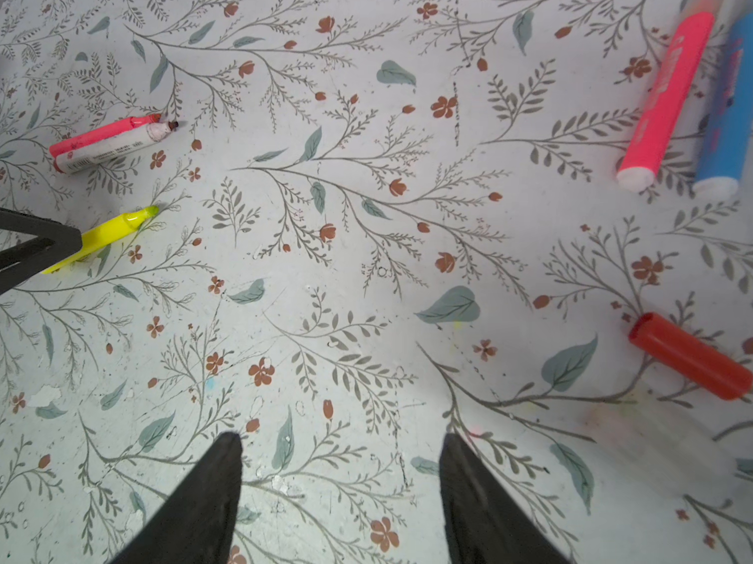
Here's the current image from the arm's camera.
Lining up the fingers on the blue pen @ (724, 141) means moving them 19 cm to the right and 6 cm up.
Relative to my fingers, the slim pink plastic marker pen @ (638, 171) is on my right.
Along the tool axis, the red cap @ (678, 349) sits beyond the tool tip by 5 cm.
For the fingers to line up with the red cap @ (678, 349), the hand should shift 15 cm to the right.
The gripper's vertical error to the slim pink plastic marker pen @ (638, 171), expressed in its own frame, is 5 cm up.
